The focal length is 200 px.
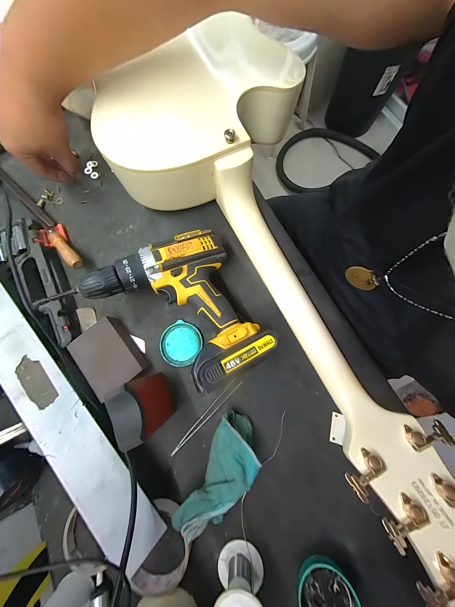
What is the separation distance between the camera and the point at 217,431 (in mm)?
250

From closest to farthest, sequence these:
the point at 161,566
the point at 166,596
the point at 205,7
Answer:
the point at 205,7 → the point at 166,596 → the point at 161,566

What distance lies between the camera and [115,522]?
0.665ft

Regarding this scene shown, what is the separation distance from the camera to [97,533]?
19.8cm

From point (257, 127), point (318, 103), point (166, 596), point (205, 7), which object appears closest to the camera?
point (205, 7)

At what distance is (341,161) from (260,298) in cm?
134.4

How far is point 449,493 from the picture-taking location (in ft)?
0.663

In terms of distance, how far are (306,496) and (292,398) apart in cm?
11.5

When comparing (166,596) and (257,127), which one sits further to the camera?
(257,127)

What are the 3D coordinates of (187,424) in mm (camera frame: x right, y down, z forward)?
(-56, 167, 270)

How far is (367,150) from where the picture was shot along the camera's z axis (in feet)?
3.896

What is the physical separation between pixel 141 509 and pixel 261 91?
0.544 metres

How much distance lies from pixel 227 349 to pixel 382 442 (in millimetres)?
217

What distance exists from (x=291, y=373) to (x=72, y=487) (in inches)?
11.20

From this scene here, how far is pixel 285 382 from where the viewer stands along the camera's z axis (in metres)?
0.285

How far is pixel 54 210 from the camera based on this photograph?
14.32 inches

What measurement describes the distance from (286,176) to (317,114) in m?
0.434

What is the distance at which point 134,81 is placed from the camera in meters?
0.263

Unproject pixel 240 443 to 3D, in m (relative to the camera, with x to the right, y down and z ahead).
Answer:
(0.015, 0.167, 0.235)

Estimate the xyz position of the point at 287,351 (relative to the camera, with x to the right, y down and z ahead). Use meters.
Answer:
(0.089, 0.072, 0.291)

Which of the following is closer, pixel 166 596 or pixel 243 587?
pixel 243 587

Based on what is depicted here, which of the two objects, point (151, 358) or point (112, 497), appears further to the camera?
point (151, 358)

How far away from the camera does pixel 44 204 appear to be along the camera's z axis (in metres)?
0.367
